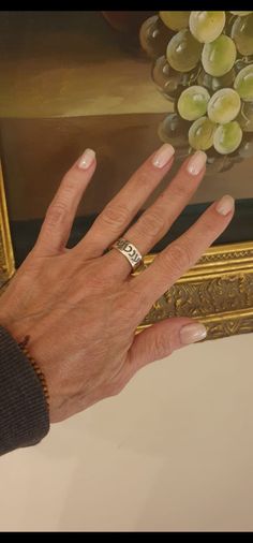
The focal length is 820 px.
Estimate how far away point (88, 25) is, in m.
0.534
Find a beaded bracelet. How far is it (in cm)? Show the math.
Pixel: (35, 368)
Edges: (23, 340), (48, 410)
Size in the image = √((48 - 23)² + (410 - 340)²) = 74 px
Physical size ≈ 4.5 cm
Depth = focal length · physical size / size in the image = 820 · 4.5 / 74 = 49.9 cm
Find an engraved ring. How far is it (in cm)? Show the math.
Pixel: (129, 252)
Edges: (117, 240), (139, 264)
Size in the image = √((139 - 117)² + (264 - 240)²) = 33 px
Physical size ≈ 2.1 cm
Depth = focal length · physical size / size in the image = 820 · 2.1 / 33 = 52.2 cm
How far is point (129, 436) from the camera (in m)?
0.637
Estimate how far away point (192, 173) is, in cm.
52.2
